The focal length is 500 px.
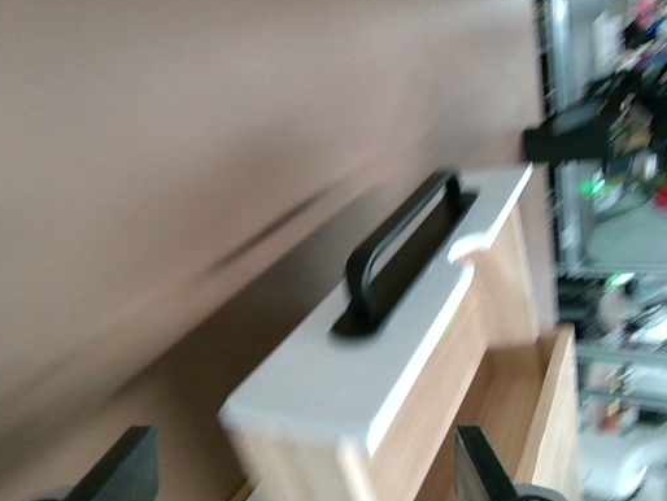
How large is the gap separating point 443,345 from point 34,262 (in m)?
0.339

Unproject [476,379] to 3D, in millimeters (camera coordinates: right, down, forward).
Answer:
(138, 124, 483)

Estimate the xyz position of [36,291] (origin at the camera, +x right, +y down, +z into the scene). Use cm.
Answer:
(-15.6, 2.2, 26.5)

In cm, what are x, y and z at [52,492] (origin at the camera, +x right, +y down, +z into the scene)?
(-14.6, 12.6, 26.2)

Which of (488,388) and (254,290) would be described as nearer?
(254,290)

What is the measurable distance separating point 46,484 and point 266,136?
11.18 inches

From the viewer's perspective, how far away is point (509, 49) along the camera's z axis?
1080mm

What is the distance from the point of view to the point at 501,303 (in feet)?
1.604

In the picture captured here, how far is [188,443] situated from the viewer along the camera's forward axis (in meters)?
0.354

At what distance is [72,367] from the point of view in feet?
0.923

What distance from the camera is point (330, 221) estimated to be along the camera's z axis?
0.503 metres

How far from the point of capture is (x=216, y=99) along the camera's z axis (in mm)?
371

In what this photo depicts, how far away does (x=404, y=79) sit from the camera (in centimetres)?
64.1

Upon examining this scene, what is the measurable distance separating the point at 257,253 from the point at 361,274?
164mm

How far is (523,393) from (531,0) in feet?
3.797

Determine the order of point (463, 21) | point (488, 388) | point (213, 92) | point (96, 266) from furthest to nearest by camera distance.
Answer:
point (463, 21) → point (488, 388) → point (213, 92) → point (96, 266)

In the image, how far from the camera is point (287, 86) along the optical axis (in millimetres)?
440

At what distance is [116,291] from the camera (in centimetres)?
30.4

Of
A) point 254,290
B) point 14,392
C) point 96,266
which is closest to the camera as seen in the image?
point 14,392

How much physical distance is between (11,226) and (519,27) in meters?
1.198

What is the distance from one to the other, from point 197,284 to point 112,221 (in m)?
0.080

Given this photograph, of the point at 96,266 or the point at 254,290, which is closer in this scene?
the point at 96,266

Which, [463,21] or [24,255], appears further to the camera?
[463,21]
